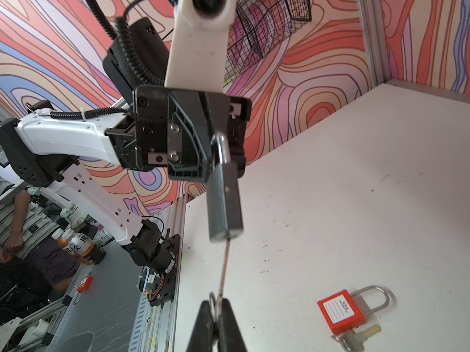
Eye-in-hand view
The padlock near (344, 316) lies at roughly 28.6 centimeters from the camera.
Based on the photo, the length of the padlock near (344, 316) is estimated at 9.2 centimeters.
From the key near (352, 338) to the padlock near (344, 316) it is 2.6 centimeters.
